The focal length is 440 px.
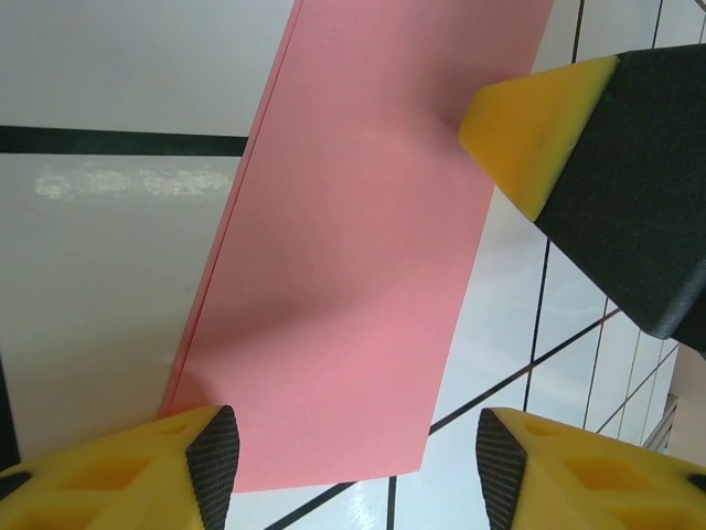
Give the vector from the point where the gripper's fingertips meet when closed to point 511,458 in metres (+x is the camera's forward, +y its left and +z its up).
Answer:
(-0.018, -0.027, 0.001)

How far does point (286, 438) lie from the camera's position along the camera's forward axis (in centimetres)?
11.5

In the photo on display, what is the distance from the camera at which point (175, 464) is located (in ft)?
0.221

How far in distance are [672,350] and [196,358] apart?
0.554 meters

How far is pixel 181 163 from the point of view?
0.082 m

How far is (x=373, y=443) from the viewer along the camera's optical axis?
141 millimetres

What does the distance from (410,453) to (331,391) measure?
55mm

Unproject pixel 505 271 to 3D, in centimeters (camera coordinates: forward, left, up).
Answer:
(17.8, -6.3, -0.1)

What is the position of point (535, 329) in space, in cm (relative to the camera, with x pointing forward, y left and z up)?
(21.0, -8.9, -3.0)

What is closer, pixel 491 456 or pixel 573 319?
pixel 491 456

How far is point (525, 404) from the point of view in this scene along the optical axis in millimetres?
222

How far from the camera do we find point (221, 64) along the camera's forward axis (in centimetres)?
8.3

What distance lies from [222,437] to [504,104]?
0.328ft

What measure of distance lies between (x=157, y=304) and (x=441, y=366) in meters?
0.107

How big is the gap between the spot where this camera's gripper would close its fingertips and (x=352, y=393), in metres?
0.036

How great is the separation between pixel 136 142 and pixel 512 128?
82mm

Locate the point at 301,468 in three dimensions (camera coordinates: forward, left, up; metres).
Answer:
(0.121, 0.014, -0.056)

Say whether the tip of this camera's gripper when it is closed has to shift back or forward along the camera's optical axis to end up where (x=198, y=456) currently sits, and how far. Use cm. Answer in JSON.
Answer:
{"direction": "back", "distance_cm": 2.0}

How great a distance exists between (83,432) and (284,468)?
5.4 centimetres

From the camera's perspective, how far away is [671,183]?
82 mm

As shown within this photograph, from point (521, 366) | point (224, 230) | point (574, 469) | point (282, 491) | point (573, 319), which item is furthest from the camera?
point (573, 319)

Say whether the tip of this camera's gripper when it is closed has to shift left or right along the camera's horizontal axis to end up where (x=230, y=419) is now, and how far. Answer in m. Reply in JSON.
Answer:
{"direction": "left", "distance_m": 0.027}

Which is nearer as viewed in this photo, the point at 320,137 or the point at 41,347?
the point at 41,347

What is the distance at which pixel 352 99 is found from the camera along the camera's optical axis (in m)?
0.107

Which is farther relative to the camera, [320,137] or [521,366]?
[521,366]

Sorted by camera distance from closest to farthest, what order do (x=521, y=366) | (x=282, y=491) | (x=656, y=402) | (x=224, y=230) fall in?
(x=224, y=230), (x=282, y=491), (x=521, y=366), (x=656, y=402)

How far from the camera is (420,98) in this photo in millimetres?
123
